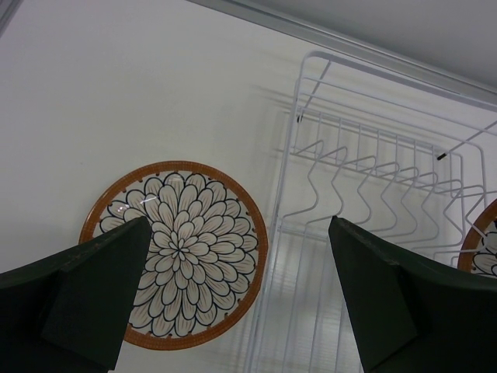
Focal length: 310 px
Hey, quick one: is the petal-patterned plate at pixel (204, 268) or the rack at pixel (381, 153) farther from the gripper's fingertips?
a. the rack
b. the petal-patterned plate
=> a
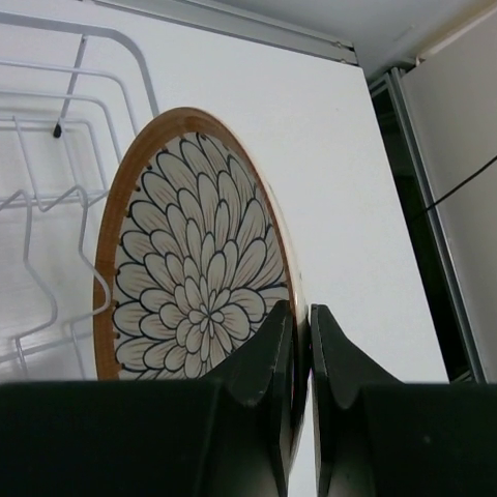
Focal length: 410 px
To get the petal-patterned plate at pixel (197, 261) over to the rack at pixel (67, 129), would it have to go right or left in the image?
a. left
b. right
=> a
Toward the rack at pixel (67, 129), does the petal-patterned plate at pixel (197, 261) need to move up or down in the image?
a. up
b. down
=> a
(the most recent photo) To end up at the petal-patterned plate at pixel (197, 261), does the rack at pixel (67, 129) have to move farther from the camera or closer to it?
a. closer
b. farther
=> a
